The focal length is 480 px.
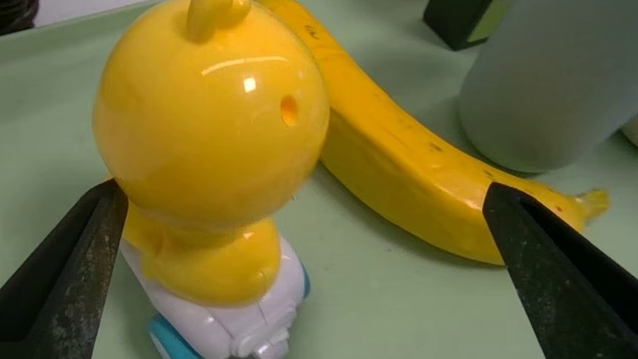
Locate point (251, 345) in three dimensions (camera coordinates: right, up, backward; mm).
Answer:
(-22, -53, -149)

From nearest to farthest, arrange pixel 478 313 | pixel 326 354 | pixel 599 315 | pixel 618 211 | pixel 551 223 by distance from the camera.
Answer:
pixel 599 315 < pixel 551 223 < pixel 326 354 < pixel 478 313 < pixel 618 211

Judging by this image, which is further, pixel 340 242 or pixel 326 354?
pixel 340 242

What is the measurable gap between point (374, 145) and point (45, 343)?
0.14m

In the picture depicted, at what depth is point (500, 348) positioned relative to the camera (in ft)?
0.64

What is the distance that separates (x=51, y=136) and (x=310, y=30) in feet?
0.41

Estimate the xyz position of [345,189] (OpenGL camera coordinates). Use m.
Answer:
(0.011, -0.005, -0.220)

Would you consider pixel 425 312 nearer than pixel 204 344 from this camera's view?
No

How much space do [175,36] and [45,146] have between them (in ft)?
0.47

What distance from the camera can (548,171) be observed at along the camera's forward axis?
240 mm

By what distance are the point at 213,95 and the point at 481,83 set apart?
16.5cm

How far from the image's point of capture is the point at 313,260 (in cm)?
19.8

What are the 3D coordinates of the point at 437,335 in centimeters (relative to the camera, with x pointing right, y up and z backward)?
(4.6, -6.1, -19.1)

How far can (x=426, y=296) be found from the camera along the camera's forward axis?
19.9 cm

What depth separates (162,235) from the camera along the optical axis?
13.3 cm

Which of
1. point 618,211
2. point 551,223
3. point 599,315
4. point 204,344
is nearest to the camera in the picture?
point 599,315

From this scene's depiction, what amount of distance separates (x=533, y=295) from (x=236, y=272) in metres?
0.07

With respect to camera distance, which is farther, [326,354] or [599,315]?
[326,354]

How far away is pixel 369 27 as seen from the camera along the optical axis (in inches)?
11.26

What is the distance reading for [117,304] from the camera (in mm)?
171

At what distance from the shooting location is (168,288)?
0.14 metres

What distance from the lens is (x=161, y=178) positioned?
0.326 feet

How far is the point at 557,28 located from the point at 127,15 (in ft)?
0.64
